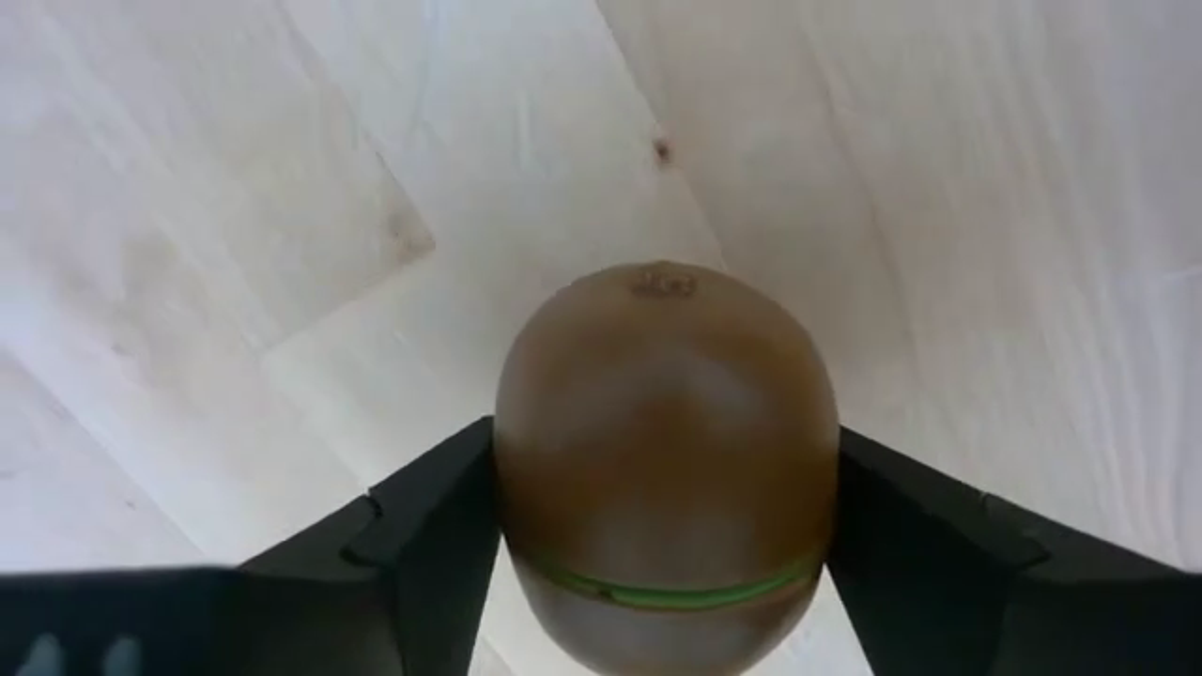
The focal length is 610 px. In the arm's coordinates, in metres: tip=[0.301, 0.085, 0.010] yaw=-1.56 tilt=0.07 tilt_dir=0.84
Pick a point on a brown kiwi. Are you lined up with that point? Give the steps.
Brown kiwi: at (662, 479)
Where the gripper would land: (662, 450)
Error right in the image ≈ -0.001 m
Error up in the image ≈ 0.010 m (measured parallel to the ground, though from here the point appears below the landing spot)
Image right, in the arm's axes = (cos(yaw), sin(yaw)) = (cos(-1.56), sin(-1.56)) = (0.011, -1.000)
Image up, in the arm's axes = (-sin(yaw), cos(yaw)) = (1.000, 0.011)
Move = error right · image right + error up · image up = -0.001 · (0.011, -1.000) + 0.010 · (1.000, 0.011) = (0.010, 0.001) m
Goal = tip + move = (0.301, 0.085) + (0.010, 0.001) = (0.311, 0.086) m
Length of the move = √(0.010² + 0.001²) = 0.010 m
Lined up (within 0.02 m)? 0.010 < 0.02, so yes
